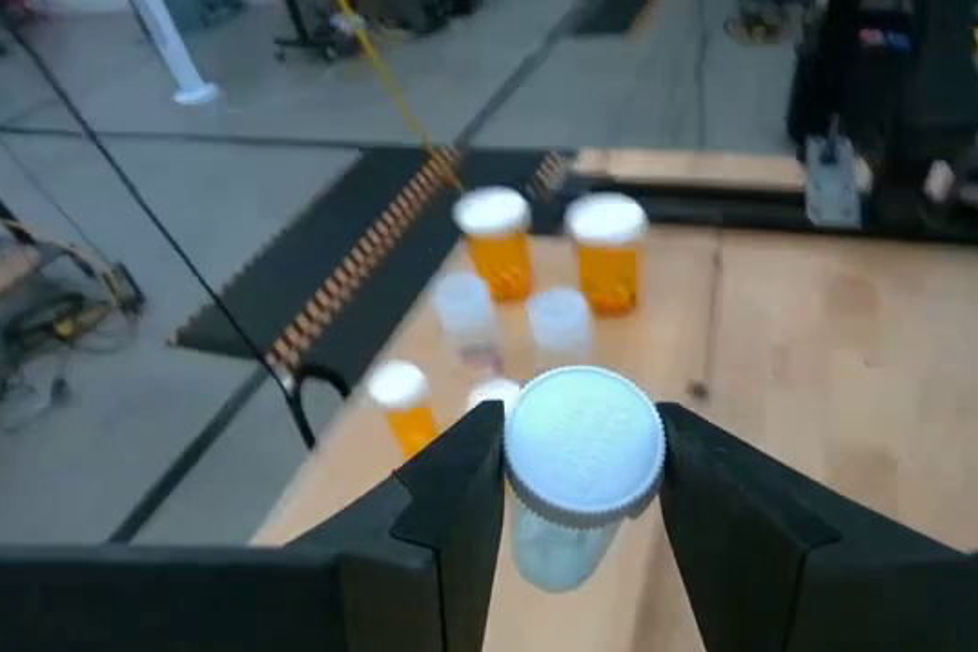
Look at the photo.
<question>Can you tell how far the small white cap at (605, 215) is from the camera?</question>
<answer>~35.7cm</answer>
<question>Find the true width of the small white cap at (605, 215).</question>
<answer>~4.8cm</answer>
